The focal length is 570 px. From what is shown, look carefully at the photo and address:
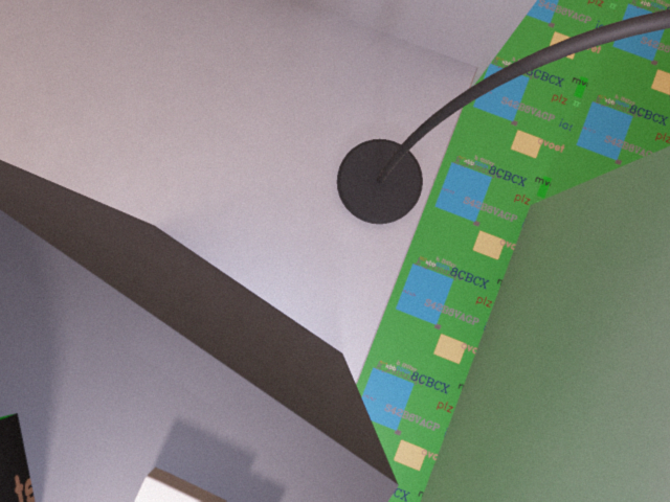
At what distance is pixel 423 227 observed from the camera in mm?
1405

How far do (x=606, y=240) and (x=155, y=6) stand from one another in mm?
782

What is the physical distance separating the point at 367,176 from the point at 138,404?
1.869 ft

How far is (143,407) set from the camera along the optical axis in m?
0.23

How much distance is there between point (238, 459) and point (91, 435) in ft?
0.20

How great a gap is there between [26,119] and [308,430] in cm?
73.2

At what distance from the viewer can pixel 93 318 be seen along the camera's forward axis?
23.7 centimetres

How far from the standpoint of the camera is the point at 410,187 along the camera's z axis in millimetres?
766

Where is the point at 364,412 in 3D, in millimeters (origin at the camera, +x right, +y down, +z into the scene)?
(19, 105, 371)

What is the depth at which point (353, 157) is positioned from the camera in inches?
30.21

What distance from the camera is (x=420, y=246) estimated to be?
4.597ft

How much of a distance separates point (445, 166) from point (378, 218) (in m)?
0.71

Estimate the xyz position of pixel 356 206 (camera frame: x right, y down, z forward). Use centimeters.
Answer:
(2.9, -6.0, 76.2)

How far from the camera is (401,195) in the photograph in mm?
765

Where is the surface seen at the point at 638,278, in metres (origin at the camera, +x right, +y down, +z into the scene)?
(0.418, 0.038, 0.806)

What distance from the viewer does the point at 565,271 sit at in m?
1.05

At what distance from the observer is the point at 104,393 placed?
235 millimetres
